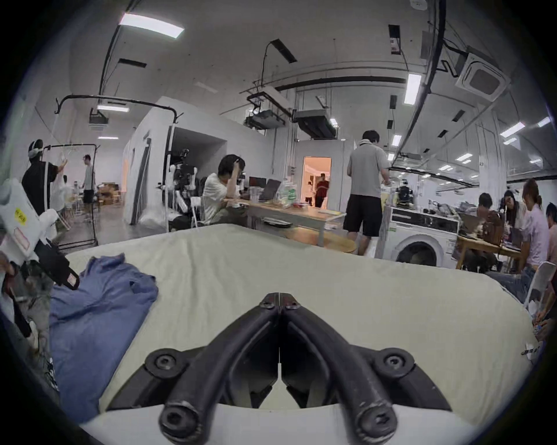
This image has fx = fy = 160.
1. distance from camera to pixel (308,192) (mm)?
6383 mm from the camera.
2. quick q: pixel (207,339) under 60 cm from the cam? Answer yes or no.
Yes
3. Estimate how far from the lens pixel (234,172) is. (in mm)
Estimated at 1404 mm.
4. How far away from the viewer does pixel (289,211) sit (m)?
About 1.103 m from the camera.
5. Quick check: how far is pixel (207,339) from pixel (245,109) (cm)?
Approximately 670.5 cm.
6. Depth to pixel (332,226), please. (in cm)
I'd estimate 438.9 cm.
